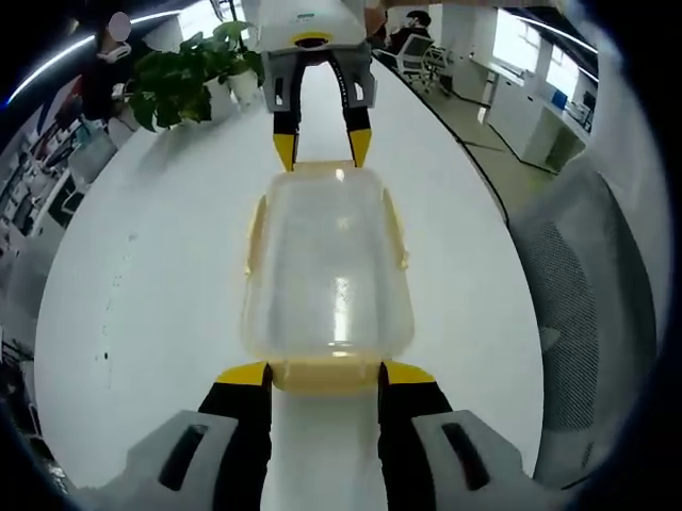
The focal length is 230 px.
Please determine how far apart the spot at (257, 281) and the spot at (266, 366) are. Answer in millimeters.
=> 111 millimeters
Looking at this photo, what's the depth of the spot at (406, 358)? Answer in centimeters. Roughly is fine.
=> 19 centimeters
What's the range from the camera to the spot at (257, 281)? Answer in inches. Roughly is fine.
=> 8 inches
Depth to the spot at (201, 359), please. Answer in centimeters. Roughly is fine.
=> 19 centimeters
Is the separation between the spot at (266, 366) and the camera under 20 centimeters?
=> Yes
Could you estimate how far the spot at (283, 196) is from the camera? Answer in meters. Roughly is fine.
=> 0.23 meters
